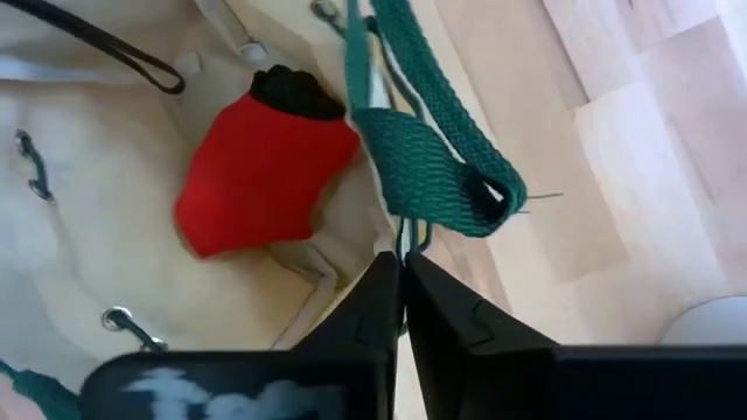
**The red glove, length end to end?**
Taking its longest dimension, the red glove measures about 103 mm.

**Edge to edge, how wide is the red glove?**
In reality, the red glove is 66 mm wide.

